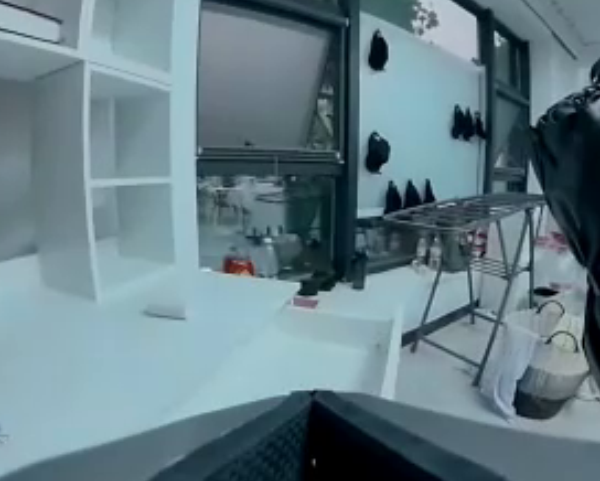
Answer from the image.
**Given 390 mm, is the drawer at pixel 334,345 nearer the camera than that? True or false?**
false

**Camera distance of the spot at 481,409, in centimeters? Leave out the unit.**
128.7

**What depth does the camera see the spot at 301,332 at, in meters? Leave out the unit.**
0.749

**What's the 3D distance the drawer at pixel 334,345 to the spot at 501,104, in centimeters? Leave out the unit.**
311.9

